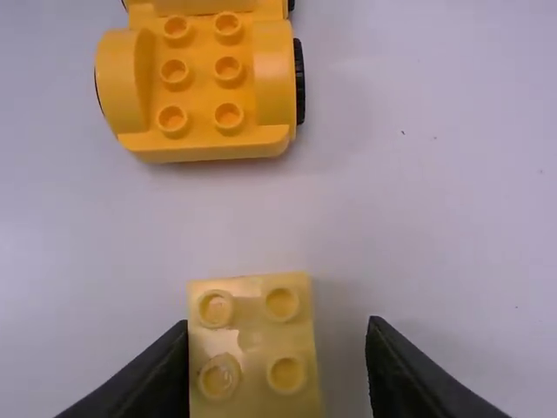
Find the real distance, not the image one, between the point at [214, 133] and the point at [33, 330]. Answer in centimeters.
8 cm.
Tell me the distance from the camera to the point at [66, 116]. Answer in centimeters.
12 cm.
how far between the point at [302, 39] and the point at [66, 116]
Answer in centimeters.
9 cm.
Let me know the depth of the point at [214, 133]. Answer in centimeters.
10 cm.
